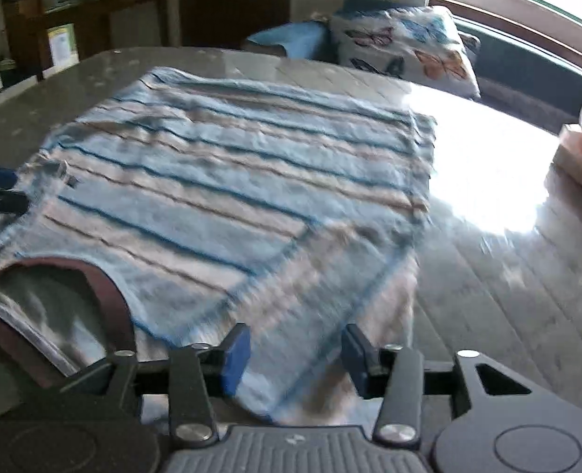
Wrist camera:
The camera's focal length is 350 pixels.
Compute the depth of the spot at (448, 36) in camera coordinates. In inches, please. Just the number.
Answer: 49.8
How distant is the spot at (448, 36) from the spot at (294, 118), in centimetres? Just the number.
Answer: 137.6
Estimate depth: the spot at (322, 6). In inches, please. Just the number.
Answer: 66.7
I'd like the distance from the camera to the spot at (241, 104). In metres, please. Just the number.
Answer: 0.400
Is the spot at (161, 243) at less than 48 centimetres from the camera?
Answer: yes
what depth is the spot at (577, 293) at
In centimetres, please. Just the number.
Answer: 20.9
